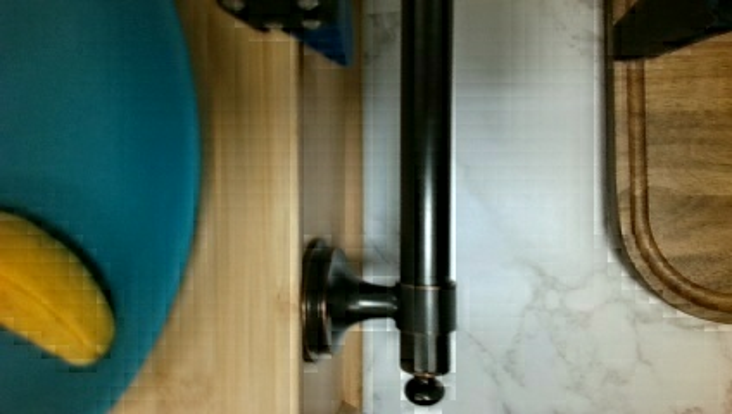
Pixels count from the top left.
Q: Report the depth value at the spot at 306,207. Use centimetres. No need to be exact. Say it as you would aloud.
A: Twenty-one centimetres.
Q: Estimate depth: the bar located at 429,173. Use centimetres. No need to be exact. Say it as you would aloud.
A: Twenty-one centimetres.
Q: I'd like the distance from the camera to the spot at 631,238. Use centimetres. No need to be exact. Say it as you would aloud.
A: Twenty-seven centimetres.
Q: If I'm looking through this camera, how far away is the spot at 536,195? Use centimetres. No need to be exact. Say it as you would aloud.
A: Twenty-nine centimetres.
Q: Is the spot at 152,88 or the spot at 632,330 the nearer one?
A: The spot at 152,88.
